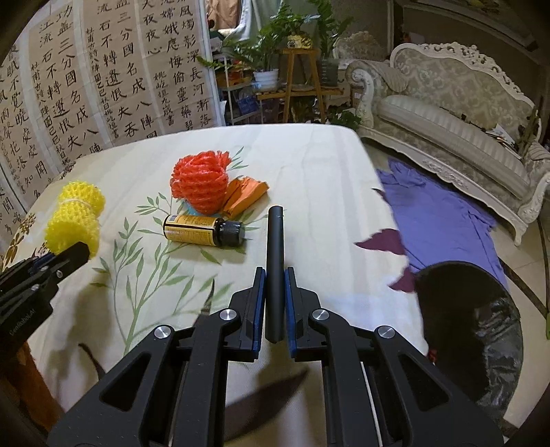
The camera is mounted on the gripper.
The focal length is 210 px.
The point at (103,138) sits 71.7 centimetres from the camera.
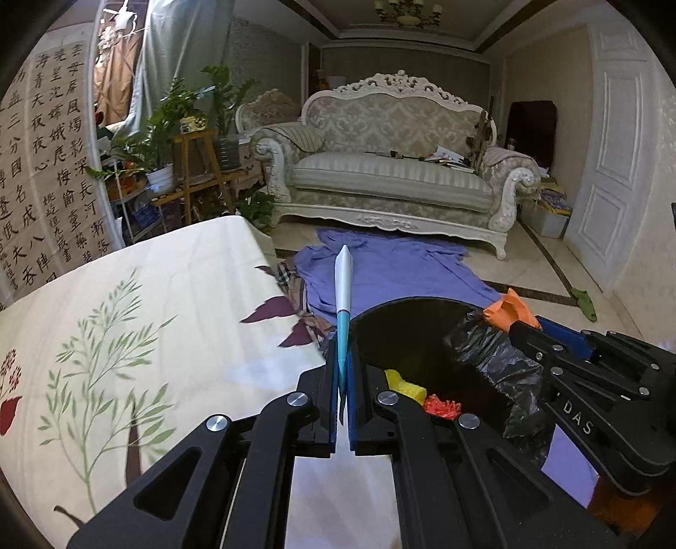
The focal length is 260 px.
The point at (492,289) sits 124.6 centimetres from the camera.
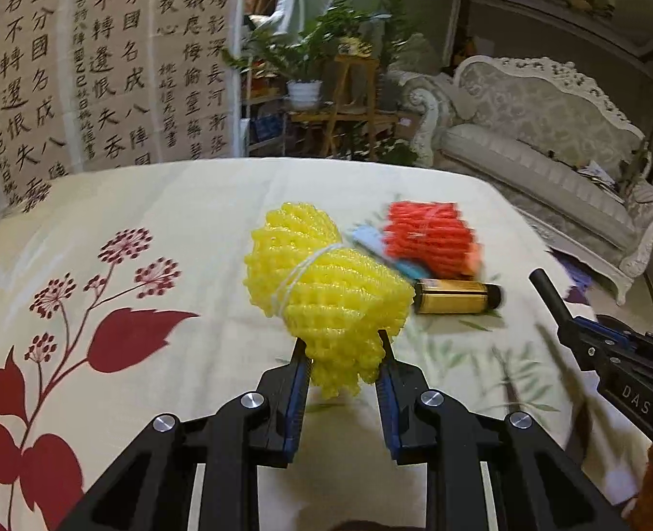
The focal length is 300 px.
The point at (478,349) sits 17.7 centimetres from the camera.
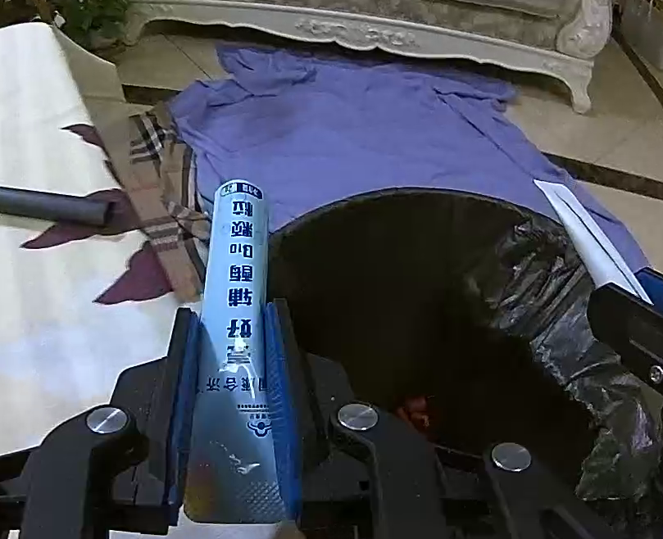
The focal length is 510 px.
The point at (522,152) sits 131.8 centimetres from the camera.
